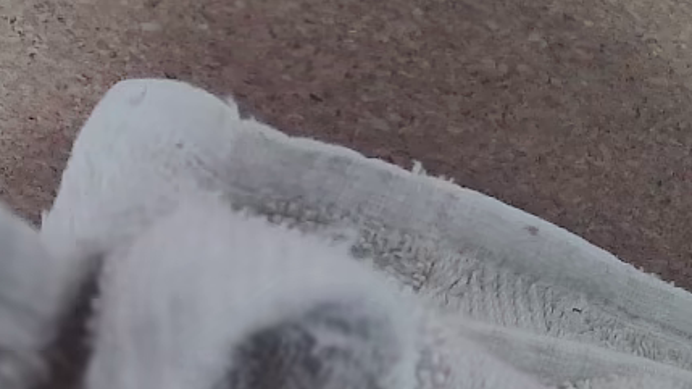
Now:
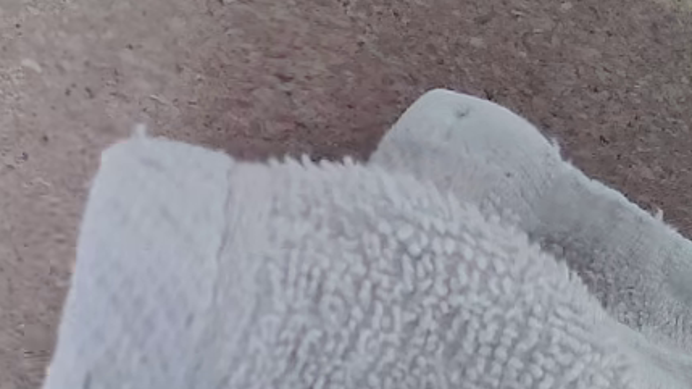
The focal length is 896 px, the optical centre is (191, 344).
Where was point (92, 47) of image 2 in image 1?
out of view
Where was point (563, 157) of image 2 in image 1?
[267, 125]
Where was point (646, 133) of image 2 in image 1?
[370, 80]
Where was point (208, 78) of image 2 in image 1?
out of view
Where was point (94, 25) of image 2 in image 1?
out of view
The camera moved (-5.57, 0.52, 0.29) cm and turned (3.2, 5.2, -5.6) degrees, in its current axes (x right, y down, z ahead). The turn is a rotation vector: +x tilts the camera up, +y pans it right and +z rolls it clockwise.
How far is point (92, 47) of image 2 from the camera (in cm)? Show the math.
In image 1: out of view, so can't triangulate
Estimated depth ≈ 12.4 cm
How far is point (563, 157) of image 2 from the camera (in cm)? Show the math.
In image 1: (267, 125)
Lens distortion: too large to triangulate
Estimated depth ≈ 12.5 cm
